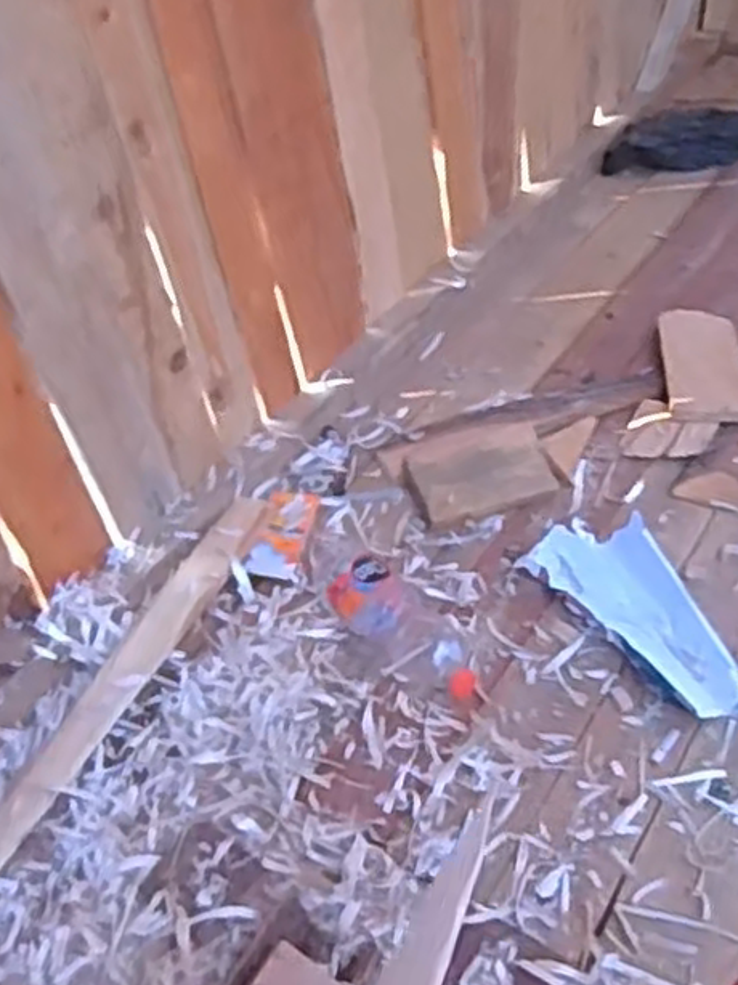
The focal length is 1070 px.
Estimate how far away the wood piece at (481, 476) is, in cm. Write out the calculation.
Endpoints: (410, 495), (547, 452)
Real size ≈ 16.0 cm
Size in pixels = sqrt((547 - 410)^2 + (495 - 452)^2) = 144 px
Distance from the camera = focal length * real size / size in pixels = 1070 * 16.0 / 144 = 118.9 cm
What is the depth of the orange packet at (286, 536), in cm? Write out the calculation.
Endpoints: (294, 492), (268, 578)
Real size ≈ 9.7 cm
Size in pixels = sqrt((294 - 268)^2 + (578 - 492)^2) = 90 px
Distance from the camera = focal length * real size / size in pixels = 1070 * 9.7 / 90 = 115.3 cm
